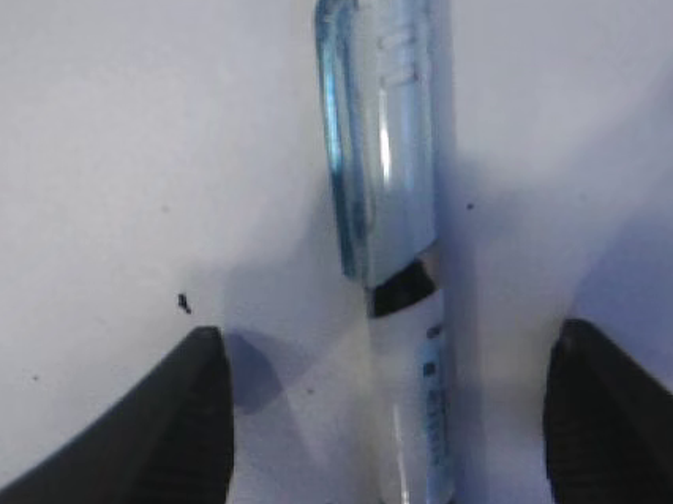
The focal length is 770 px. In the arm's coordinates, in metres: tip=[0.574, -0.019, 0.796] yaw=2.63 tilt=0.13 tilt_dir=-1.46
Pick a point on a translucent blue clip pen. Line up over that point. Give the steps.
Translucent blue clip pen: at (392, 198)
Going straight down, the gripper lands at: (384, 346)
Gap right in the image ≈ 0.001 m
Gap up in the image ≈ 0.025 m
Image right, in the arm's axes = (cos(yaw), sin(yaw)) = (cos(2.63), sin(2.63)) = (-0.872, 0.490)
Image up, in the arm's axes = (-sin(yaw), cos(yaw)) = (-0.490, -0.872)
Move = gap right × image right + gap up × image up = 0.001 × (-0.872, 0.490) + 0.025 × (-0.490, -0.872) = (-0.013, -0.021) m
Target = tip + move = (0.574, -0.019) + (-0.013, -0.021) = (0.561, -0.040) m
Distance to move = √((-0.013)² + (-0.021)²) = 0.025 m
Lined up before moving (within 0.02 m)? 0.025 ≥ 0.02, so no
